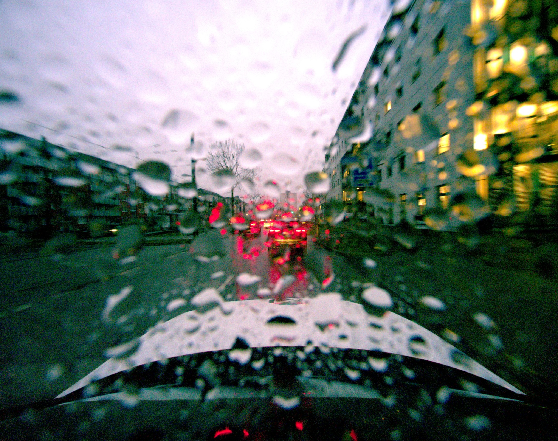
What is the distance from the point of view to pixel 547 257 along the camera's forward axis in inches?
236

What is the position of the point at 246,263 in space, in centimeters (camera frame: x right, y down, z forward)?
(-132, 159, 755)

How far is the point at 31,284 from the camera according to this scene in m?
5.14

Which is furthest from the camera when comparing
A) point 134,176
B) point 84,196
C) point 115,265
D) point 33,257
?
point 134,176

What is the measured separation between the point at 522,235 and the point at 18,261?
21.9m

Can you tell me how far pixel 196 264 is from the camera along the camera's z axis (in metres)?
7.43

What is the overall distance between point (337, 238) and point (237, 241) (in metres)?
9.58

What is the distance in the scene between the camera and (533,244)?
25.8 feet

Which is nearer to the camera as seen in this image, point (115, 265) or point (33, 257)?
point (115, 265)

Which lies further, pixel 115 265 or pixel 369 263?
pixel 115 265

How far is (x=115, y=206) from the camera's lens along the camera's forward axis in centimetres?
4986

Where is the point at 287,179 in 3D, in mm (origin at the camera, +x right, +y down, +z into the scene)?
(1339, -11887, 63087)

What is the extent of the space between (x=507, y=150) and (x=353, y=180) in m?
10.7

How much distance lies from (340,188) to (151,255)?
143 ft

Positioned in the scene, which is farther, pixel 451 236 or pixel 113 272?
pixel 451 236

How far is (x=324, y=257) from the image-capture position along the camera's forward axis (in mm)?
8798

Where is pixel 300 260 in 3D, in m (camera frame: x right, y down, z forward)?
(0.75, 1.71, 8.92)

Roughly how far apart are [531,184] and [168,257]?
64.6 feet

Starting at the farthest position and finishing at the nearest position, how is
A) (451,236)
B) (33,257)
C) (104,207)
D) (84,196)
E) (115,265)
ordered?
(104,207) > (84,196) > (451,236) > (33,257) > (115,265)

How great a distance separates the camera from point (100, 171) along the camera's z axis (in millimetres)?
46309

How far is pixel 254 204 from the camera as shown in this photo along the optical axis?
133ft

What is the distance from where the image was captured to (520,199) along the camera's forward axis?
39.7ft

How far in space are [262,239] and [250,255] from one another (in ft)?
2.66
